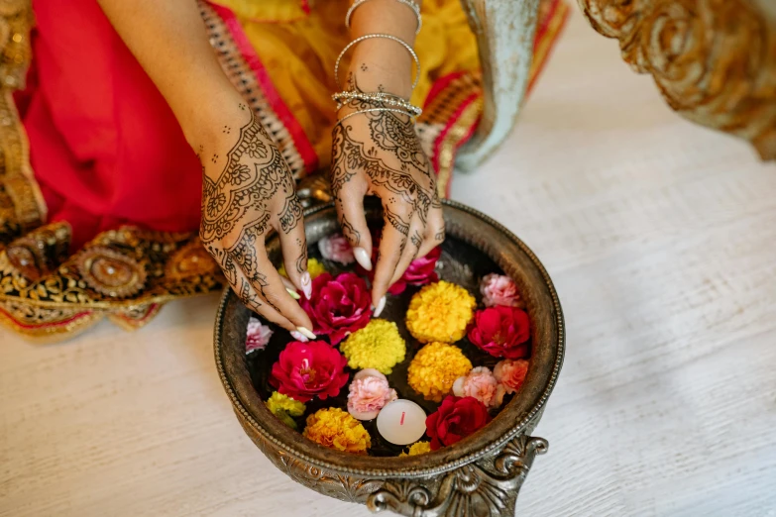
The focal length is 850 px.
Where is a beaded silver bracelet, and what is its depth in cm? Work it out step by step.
Location: (377, 99)
Opposite edges: (332, 95), (422, 110)
Size in pixels = √((422 - 332)² + (110 - 95)²) = 91 px
Physical size ≈ 7.3 cm
Depth = focal length × physical size / size in pixels = 850 × 7.3 / 91 = 68.2 cm
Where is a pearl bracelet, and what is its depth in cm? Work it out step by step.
Location: (370, 38)
Opposite edges: (337, 56), (415, 53)
Size in pixels = √((415 - 337)² + (56 - 53)²) = 78 px
Physical size ≈ 6.6 cm
Depth = focal length × physical size / size in pixels = 850 × 6.6 / 78 = 71.9 cm
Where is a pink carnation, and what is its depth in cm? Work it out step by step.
Location: (480, 387)
Opposite edges: (456, 379), (502, 395)
Size in pixels = √((502 - 456)² + (395 - 379)²) = 49 px
Physical size ≈ 3.7 cm
Depth = focal length × physical size / size in pixels = 850 × 3.7 / 49 = 64.2 cm
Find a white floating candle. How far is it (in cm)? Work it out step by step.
Location: (401, 422)
Opposite edges: (378, 424), (425, 420)
Size in pixels = √((425 - 378)² + (424 - 420)²) = 47 px
Physical size ≈ 3.6 cm
Depth = focal length × physical size / size in pixels = 850 × 3.6 / 47 = 65.1 cm
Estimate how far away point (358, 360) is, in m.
0.67
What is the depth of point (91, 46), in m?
0.73
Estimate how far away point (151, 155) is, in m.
0.76
